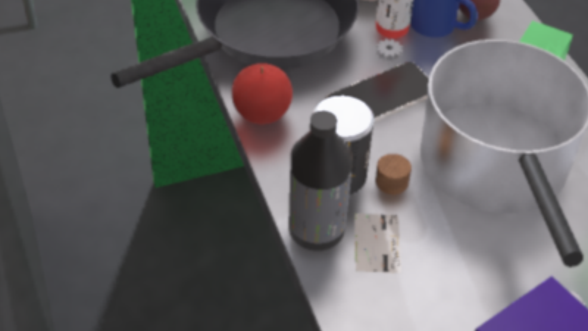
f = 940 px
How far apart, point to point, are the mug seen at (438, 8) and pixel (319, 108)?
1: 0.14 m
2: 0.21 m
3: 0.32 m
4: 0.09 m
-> 3
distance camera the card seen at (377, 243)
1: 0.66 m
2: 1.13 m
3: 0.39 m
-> 2
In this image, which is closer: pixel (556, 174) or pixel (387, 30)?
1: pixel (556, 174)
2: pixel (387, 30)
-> 1
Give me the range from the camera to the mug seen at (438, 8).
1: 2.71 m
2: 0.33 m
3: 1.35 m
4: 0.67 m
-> 3
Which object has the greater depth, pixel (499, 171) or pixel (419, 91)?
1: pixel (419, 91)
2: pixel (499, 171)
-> 1
